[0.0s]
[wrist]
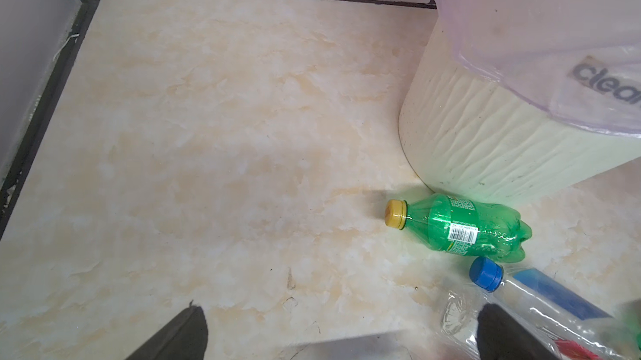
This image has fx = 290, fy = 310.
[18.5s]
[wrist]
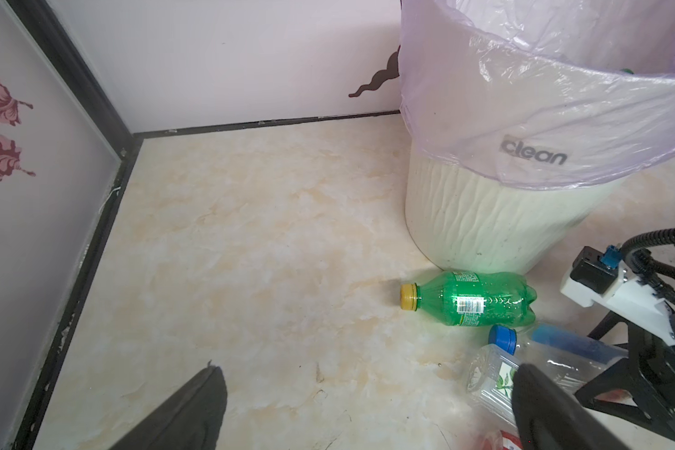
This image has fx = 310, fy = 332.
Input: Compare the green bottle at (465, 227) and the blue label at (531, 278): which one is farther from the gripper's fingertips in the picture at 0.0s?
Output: The blue label
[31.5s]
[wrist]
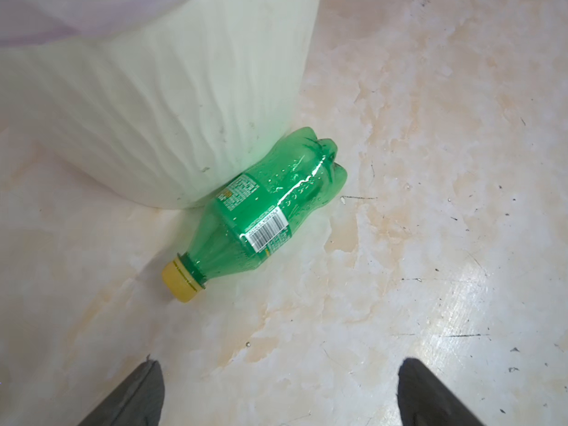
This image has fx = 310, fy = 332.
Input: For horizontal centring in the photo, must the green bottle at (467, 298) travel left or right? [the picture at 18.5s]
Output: Left
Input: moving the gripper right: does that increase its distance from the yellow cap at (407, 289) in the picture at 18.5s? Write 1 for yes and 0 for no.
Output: 0
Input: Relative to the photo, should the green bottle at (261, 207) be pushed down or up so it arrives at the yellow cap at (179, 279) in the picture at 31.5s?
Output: Down
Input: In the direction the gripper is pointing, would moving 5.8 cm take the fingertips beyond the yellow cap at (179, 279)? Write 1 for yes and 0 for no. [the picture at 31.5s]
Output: 0
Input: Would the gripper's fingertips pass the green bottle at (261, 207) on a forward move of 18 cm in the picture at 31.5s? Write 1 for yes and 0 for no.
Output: 1
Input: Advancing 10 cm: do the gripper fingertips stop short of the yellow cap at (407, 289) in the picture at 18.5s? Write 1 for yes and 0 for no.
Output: 1
